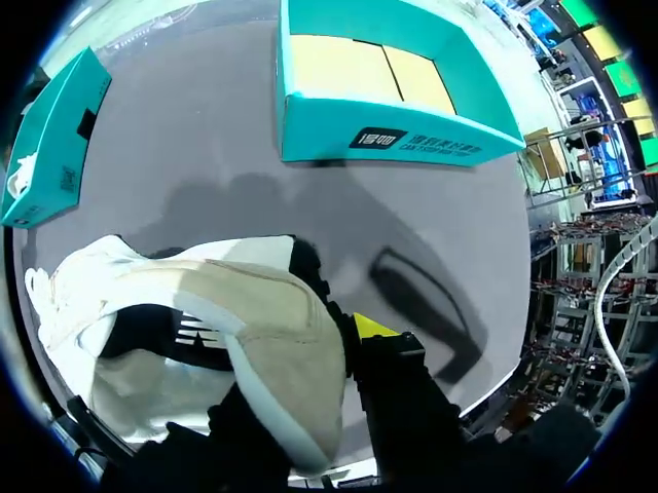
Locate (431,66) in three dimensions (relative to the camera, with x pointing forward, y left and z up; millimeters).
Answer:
(356, -229, 399)

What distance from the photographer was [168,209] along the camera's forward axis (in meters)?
0.231

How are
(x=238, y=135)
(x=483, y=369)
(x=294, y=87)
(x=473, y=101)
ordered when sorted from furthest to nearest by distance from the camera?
(x=483, y=369)
(x=473, y=101)
(x=238, y=135)
(x=294, y=87)

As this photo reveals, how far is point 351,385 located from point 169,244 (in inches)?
13.15

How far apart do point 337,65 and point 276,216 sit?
285 mm

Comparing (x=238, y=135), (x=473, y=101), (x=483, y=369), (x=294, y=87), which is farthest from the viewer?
(x=483, y=369)

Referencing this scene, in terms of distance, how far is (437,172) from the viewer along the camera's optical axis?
0.337 meters

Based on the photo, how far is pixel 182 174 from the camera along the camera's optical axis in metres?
0.238

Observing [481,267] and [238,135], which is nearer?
[238,135]

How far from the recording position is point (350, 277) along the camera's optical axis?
0.289 metres

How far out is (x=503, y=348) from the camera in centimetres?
38.7

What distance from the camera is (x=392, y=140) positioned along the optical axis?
23.5cm

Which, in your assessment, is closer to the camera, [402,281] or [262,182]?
[262,182]

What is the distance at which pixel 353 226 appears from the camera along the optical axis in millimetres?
293

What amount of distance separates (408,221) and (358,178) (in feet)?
0.327

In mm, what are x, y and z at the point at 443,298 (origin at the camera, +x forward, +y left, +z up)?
(329, -188, -106)

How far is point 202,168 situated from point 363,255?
9.90 inches

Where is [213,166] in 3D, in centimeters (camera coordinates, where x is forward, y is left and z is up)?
(25.0, 16.0, 9.3)

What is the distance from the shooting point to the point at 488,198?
0.374 m

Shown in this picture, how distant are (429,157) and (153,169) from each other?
16.42 inches

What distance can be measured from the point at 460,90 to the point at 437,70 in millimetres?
95

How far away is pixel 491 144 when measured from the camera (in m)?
0.234

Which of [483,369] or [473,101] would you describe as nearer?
[473,101]
